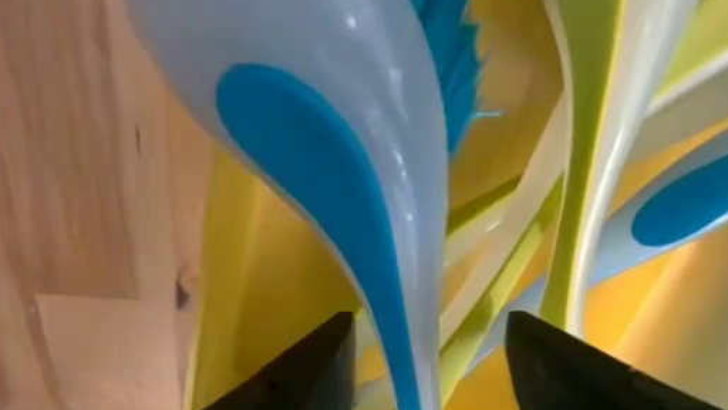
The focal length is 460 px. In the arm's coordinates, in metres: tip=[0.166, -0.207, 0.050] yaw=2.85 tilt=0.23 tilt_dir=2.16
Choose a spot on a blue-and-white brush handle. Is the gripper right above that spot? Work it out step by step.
Blue-and-white brush handle: at (344, 207)
Going straight down, the gripper lands at: (393, 217)
Gap right in the picture ≈ -0.021 m
Gap up in the picture ≈ 0.036 m
Picture right, in the arm's axes = (cos(yaw), sin(yaw)) = (cos(2.85), sin(2.85)) = (-0.958, 0.287)
Picture up, in the arm's axes = (-sin(yaw), cos(yaw)) = (-0.287, -0.958)
Move = gap right · picture right + gap up · picture up = -0.021 · (-0.958, 0.287) + 0.036 · (-0.287, -0.958) = (0.010, -0.041) m
New position = tip + move = (0.166, -0.207) + (0.010, -0.041) = (0.176, -0.248) m
Distance to move = √(0.010² + (-0.041)²) = 0.042 m
Lined up (within 0.02 m)? 0.042 ≥ 0.02, so no
